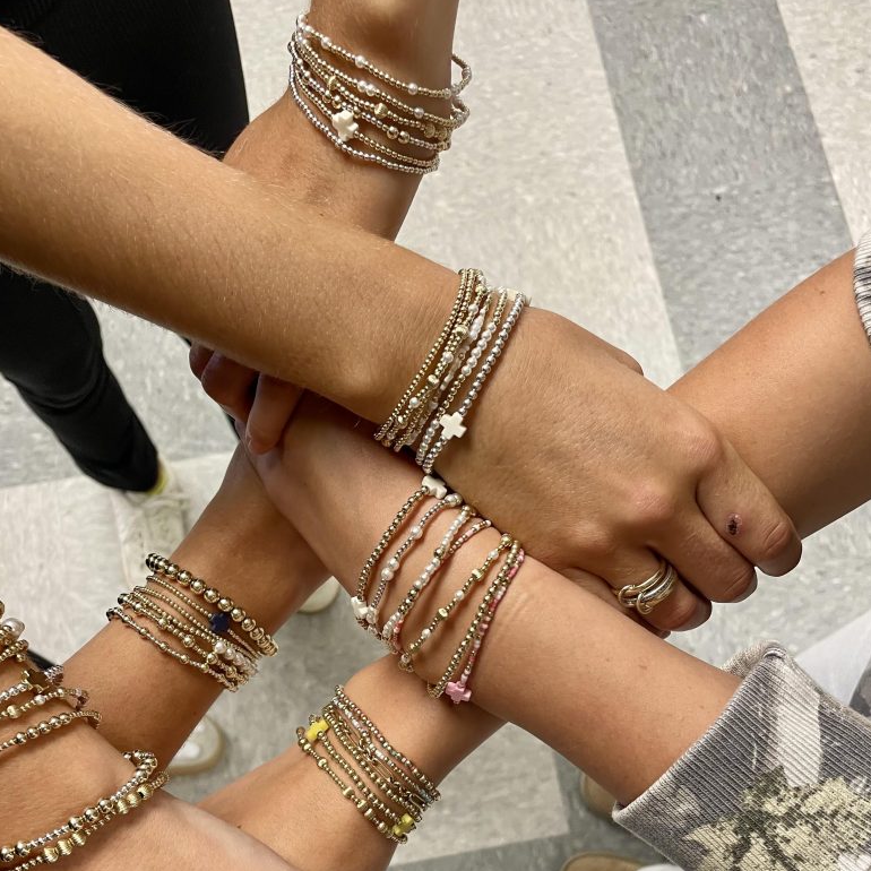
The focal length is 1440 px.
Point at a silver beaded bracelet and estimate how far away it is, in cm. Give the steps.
Position in the image: (371, 104)
Endpoints: (290, 62), (449, 144)
Span in pixels = √((449 - 290)² + (144 - 62)²) = 179 px
Physical span ≈ 5.8 cm
Depth = focal length × physical span / span in pixels = 1440 × 5.8 / 179 = 46.7 cm
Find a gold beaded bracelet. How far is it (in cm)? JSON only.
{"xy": [63, 835], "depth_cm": 42.7}
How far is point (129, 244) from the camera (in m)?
0.413
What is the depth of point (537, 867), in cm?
69.2
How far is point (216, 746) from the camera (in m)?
0.684
